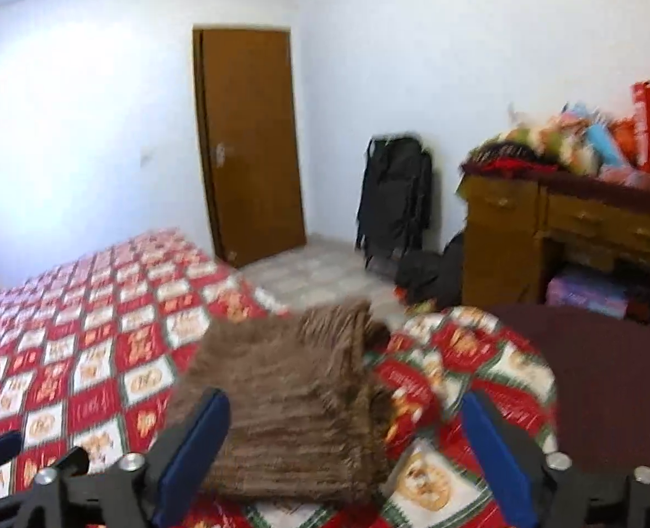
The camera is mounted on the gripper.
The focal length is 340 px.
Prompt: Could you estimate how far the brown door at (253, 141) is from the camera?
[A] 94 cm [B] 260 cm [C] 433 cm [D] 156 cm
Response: B

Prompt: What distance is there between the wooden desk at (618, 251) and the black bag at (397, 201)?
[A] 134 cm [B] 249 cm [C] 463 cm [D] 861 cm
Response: A

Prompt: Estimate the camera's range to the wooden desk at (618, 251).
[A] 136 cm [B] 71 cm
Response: B

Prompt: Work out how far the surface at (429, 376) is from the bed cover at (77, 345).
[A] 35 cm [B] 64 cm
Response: B

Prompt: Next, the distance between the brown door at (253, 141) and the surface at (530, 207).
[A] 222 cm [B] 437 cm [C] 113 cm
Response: A

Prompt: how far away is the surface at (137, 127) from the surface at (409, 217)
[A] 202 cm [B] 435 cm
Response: A

